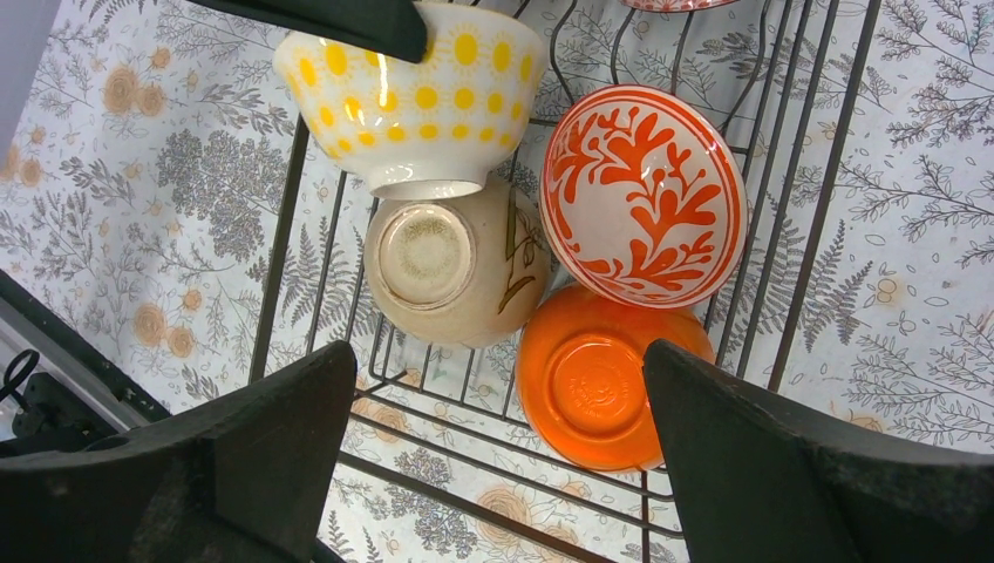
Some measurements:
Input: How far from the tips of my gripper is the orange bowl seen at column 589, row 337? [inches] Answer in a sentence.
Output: The orange bowl seen at column 589, row 337 sits 4.5in from the gripper's fingertips.
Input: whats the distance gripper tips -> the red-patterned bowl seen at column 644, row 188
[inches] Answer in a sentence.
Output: Measured from the fingertips, the red-patterned bowl seen at column 644, row 188 is 7.3in away.
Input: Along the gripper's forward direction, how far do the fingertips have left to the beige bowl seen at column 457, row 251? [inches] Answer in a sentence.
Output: Projected onto the approach axis, the distance from the fingertips to the beige bowl seen at column 457, row 251 comes to 4.2in.
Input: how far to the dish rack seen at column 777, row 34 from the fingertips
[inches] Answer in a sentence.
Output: From the end effector fingertips to the dish rack seen at column 777, row 34 it is 10.8in.
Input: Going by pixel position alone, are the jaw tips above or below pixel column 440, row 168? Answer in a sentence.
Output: The jaw tips appear below pixel column 440, row 168 in the picture.
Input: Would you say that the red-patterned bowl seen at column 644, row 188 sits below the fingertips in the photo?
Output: No.
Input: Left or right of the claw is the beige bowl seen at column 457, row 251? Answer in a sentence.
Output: To reach the beige bowl seen at column 457, row 251, the hand has to go left.
